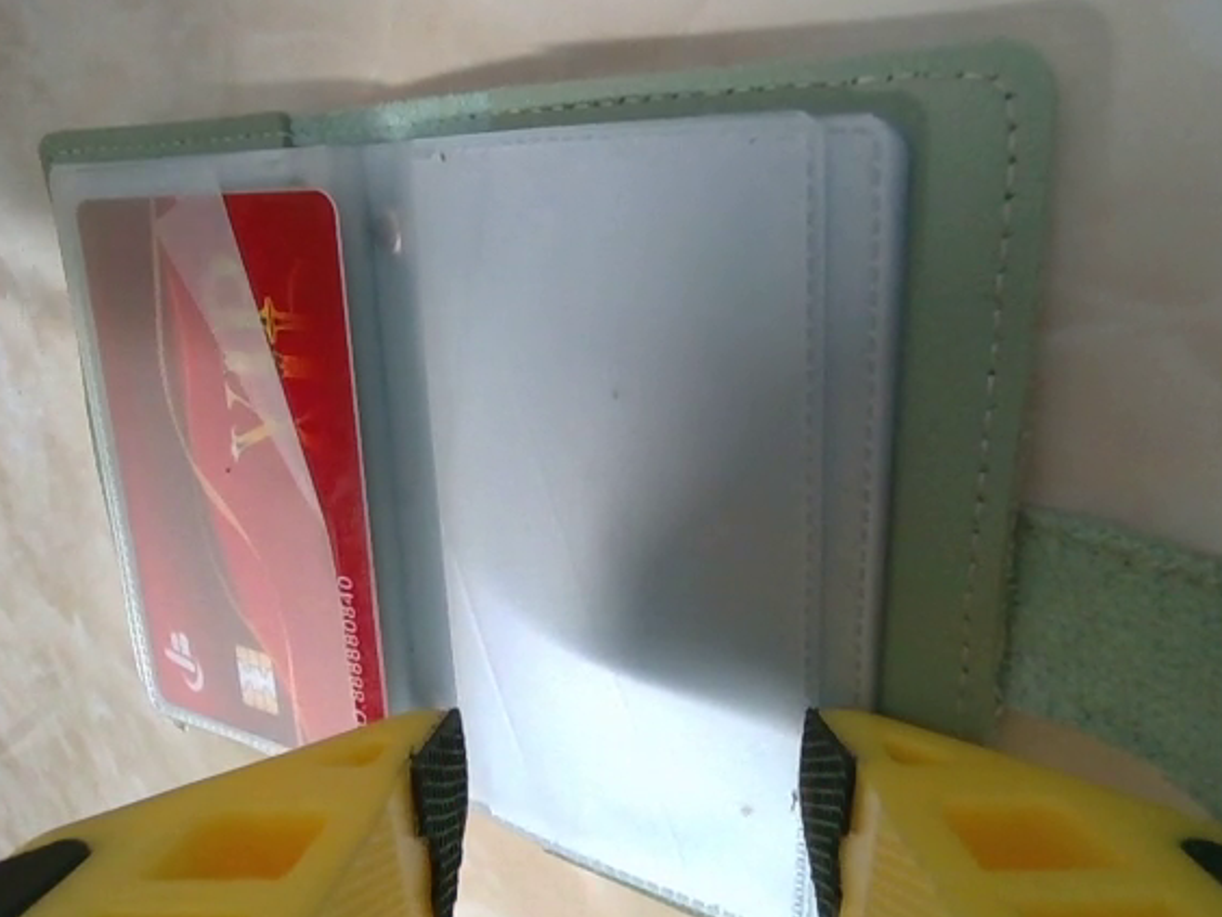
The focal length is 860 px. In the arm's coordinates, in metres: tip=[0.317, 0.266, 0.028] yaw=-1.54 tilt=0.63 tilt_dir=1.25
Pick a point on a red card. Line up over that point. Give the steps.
Red card: pixel (219, 295)
Where the gripper would land: (687, 706)
Error right in the image ~ -0.072 m
Error up in the image ~ 0.046 m
Image right, in the arm's axes = (cos(yaw), sin(yaw)) = (cos(-1.54), sin(-1.54)) = (0.031, -1.000)
Image up, in the arm's axes = (-sin(yaw), cos(yaw)) = (1.000, 0.031)
Move = error right * image right + error up * image up = -0.072 * (0.031, -1.000) + 0.046 * (1.000, 0.031) = (0.044, 0.073) m
New position = tip + move = (0.317, 0.266) + (0.044, 0.073) = (0.361, 0.339) m
Distance to move = sqrt(0.044**2 + 0.073**2) = 0.085 m
Already lined up (within 0.02 m)? 0.085 >= 0.02, so no
